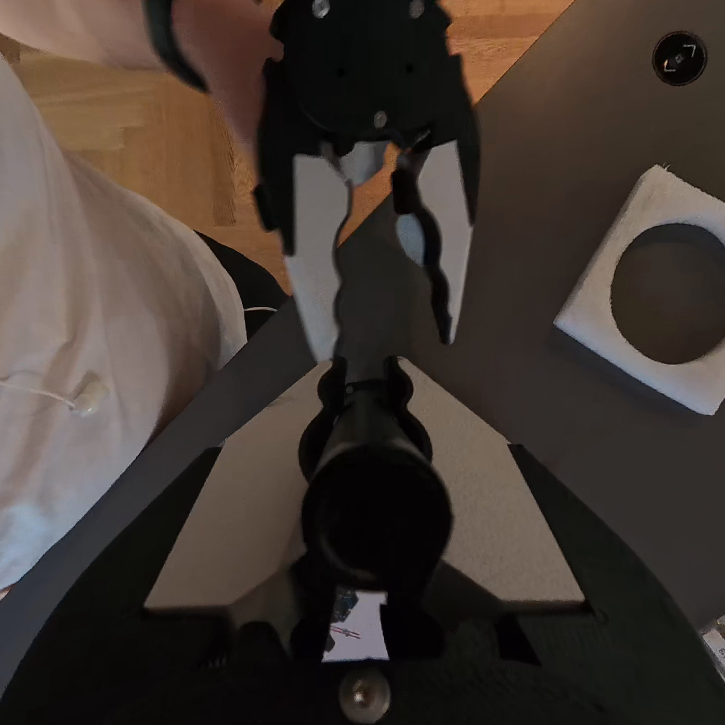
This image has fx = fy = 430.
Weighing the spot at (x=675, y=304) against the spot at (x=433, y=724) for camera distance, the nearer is the spot at (x=433, y=724).
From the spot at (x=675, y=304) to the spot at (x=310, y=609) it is thirty-two centimetres.
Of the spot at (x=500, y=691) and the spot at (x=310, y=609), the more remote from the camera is the spot at (x=310, y=609).
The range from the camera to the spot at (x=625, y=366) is twenty-seven centimetres.
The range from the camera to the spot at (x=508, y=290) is twenty-nine centimetres.
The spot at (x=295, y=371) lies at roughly twenty-nine centimetres from the camera.
